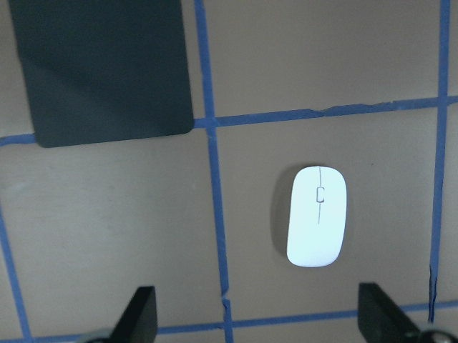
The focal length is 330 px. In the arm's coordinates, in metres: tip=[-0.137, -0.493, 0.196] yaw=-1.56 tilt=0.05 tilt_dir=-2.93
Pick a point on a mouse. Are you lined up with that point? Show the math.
Mouse: pixel (318, 194)
Going straight down, the gripper lands at: (240, 195)
Gap right in the image ≈ 0.081 m
Gap up in the image ≈ 0.001 m
Image right, in the arm's axes = (cos(yaw), sin(yaw)) = (cos(-1.56), sin(-1.56)) = (0.011, -1.000)
Image up, in the arm's axes = (-sin(yaw), cos(yaw)) = (1.000, 0.011)
Move = gap right * image right + gap up * image up = 0.081 * (0.011, -1.000) + 0.001 * (1.000, 0.011) = (0.002, -0.081) m
New position = tip + move = (-0.137, -0.493) + (0.002, -0.081) = (-0.135, -0.574) m
Length of the move = sqrt(0.002^2 + (-0.081)^2) = 0.081 m
Lined up (within 0.02 m)? 0.081 >= 0.02, so no
